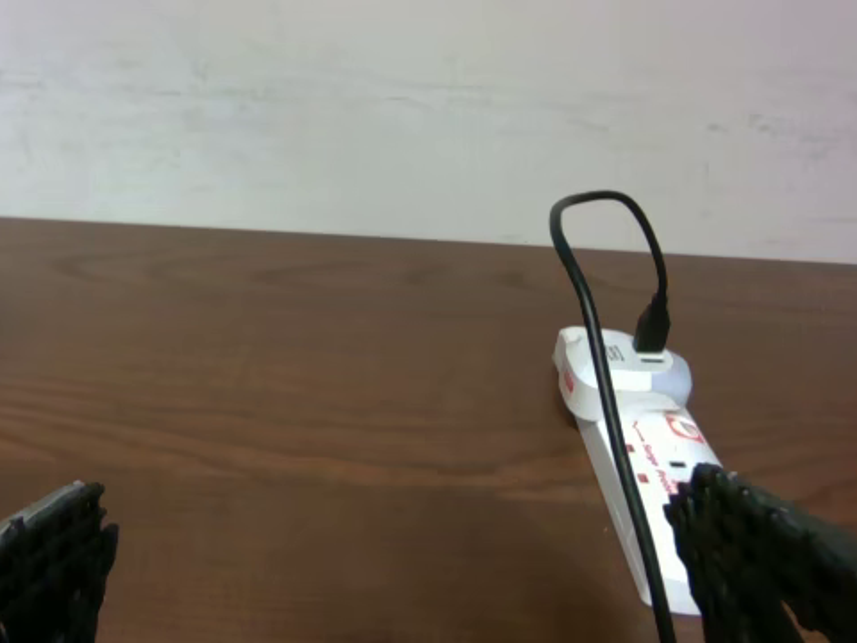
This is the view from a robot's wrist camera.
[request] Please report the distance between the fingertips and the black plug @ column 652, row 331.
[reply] 0.292 metres
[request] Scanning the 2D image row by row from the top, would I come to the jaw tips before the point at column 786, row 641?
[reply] yes
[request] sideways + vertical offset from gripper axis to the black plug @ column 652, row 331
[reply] 0.160 metres to the right, then 0.075 metres down
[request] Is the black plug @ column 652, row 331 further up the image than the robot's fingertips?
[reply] yes
